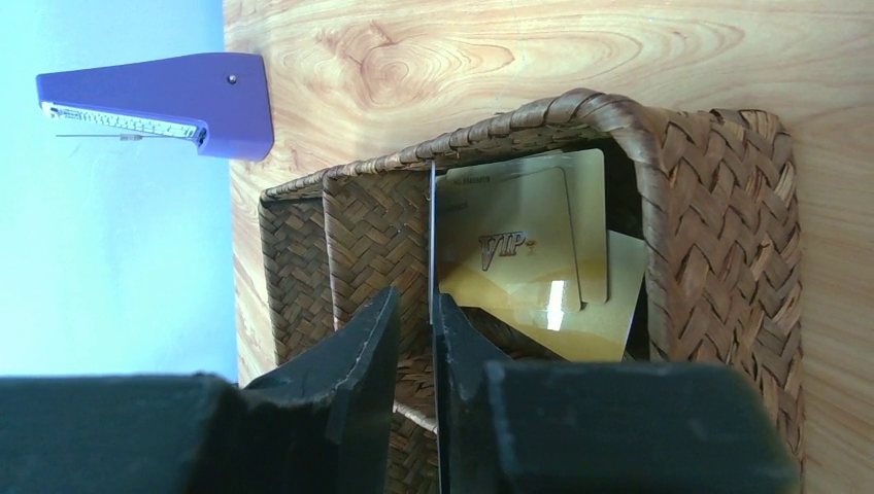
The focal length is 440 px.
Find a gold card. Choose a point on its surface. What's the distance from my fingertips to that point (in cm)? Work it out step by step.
Where the fingertips would meet: pixel (414, 298), depth ≈ 14.9 cm
Gold card: pixel (505, 261), depth ≈ 18.9 cm
Forward = object depth − fingertip depth = 18.9 − 14.9 = 4.0 cm
Right of the fingertips ≈ 3.7 cm
Down from the fingertips ≈ -1.1 cm
Total distance = √(forward² + right² + down²) = √(4.0² + 3.7² + (-1.1)²) = 5.6 cm
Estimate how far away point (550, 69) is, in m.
0.188
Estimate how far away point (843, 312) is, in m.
0.120
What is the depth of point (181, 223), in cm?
70.5
